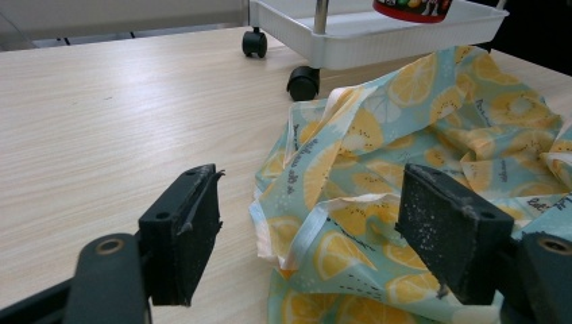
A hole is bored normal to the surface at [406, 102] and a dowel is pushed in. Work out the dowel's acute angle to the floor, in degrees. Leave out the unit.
9
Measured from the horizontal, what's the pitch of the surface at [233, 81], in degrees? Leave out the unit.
0
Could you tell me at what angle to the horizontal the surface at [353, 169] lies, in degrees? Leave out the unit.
19
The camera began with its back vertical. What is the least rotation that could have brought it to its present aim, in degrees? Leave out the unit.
40
